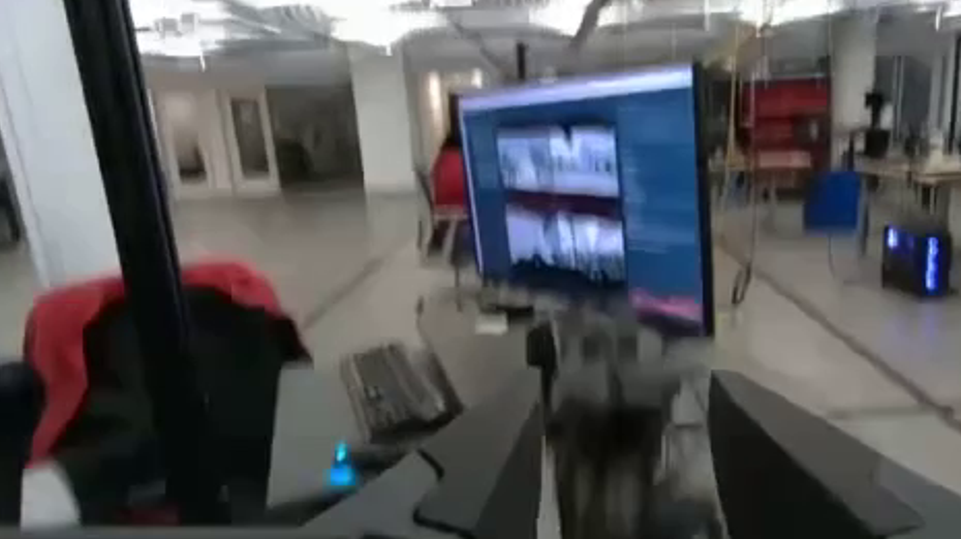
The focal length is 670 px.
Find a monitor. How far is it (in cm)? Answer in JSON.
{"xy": [587, 188], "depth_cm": 120.0}
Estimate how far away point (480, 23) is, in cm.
559.6
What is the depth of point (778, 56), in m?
5.850
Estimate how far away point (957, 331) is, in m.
4.167
